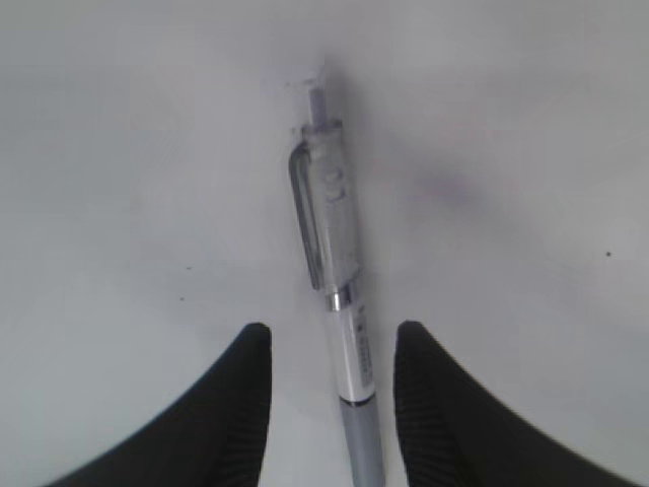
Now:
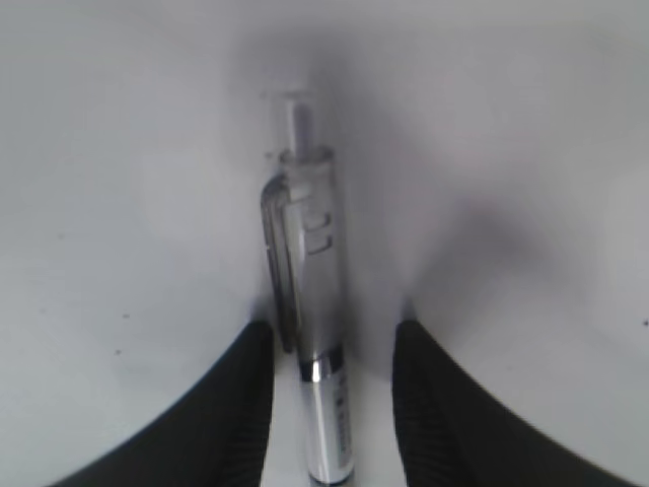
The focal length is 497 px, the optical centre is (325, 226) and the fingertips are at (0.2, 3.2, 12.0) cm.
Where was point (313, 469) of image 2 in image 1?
[341, 389]
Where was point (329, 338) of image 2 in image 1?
[347, 272]
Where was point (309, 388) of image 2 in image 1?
[333, 316]
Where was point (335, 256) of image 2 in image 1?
[348, 205]
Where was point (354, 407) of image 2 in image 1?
[372, 334]
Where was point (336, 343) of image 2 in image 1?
[353, 276]
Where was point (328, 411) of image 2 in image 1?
[349, 334]
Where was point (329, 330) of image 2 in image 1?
[346, 266]
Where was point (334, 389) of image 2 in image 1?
[354, 315]
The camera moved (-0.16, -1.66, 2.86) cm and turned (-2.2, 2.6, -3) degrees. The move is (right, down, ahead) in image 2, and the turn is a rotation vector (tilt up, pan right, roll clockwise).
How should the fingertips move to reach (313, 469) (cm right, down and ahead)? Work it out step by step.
Match in image 1: (341, 389)
Lens distortion: small
Corrected for the turn = (341, 389) rotated by (2.2, -2.6, 3) degrees = (310, 368)
Disparity in y = 368 − 469 = -101 px
Pixels from centre = 368 − 226 = 142 px
Depth = (focal length × move down − pixels from centre × move ahead) ÷ disparity = (497 × (-1.66) − 142 × 2.86) ÷ (-101) = (-825.02 − 406.12) ÷ (-101) = -1231.14 ÷ (-101) = 12.2 cm
Right of the camera = (x − centre x) × depth ÷ focal length = (313 − 325) × 12.2 ÷ 497 = -0.3 cm
Down from the camera = (y − centre y) × depth ÷ focal length = (469 − 226) × 12.2 ÷ 497 = 6.0 cm
From the fingertips = (right, down, depth) − fingertips = (-0.3, 6.0, 12.2) − (0.2, 3.2, 12.0) = (-0.5, 2.8, 0.2) cm
Between the fingers? no
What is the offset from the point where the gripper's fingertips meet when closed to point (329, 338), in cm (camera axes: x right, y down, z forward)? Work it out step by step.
Match in image 1: (347, 272)
Lens distortion: small
Corrected for the turn = (347, 272) rotated by (2.2, -2.6, 3) degrees = (322, 253)
Disparity in y = 253 − 338 = -85 px
Pixels from centre = 253 − 226 = 27 px
Depth = (focal length × move down − pixels from centre × move ahead) ÷ disparity = (497 × (-1.66) − 27 × 2.86) ÷ (-85) = (-825.02 − 77.22) ÷ (-85) = -902.24 ÷ (-85) = 10.6 cm
Right of the camera = (x − centre x) × depth ÷ focal length = (329 − 325) × 10.6 ÷ 497 = 0.1 cm
Down from the camera = (y − centre y) × depth ÷ focal length = (338 − 226) × 10.6 ÷ 497 = 2.4 cm
From the fingertips = (right, down, depth) − fingertips = (0.1, 2.4, 10.6) − (0.2, 3.2, 12.0) = (-0.1, -0.8, -1.4) cm
Between the fingers? maybe
